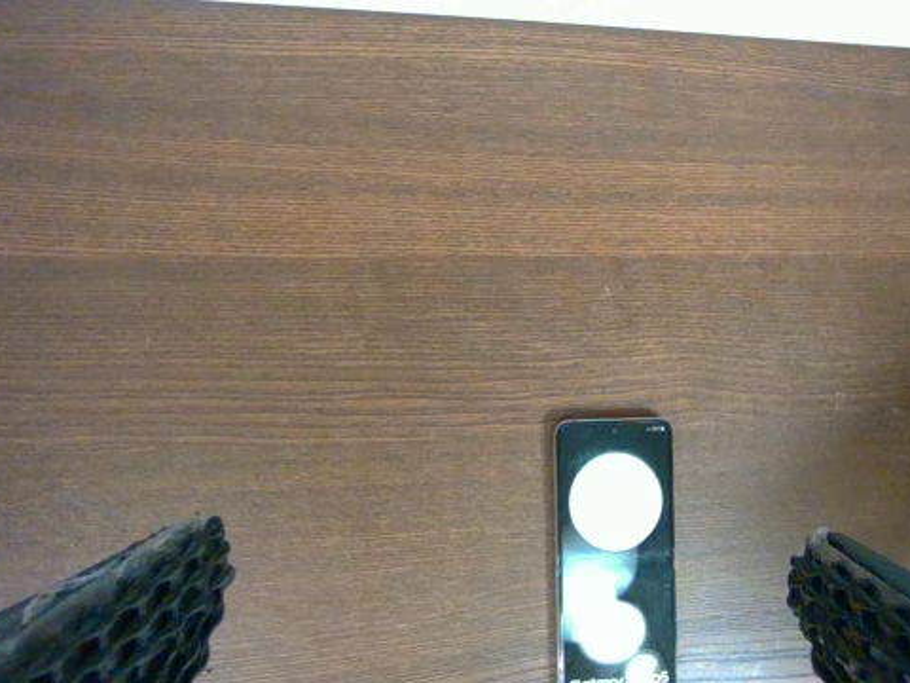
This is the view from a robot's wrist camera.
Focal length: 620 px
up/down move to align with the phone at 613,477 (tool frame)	Down 15.8 centimeters.
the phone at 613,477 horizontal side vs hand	Right.
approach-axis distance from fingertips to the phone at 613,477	22.0 centimeters.
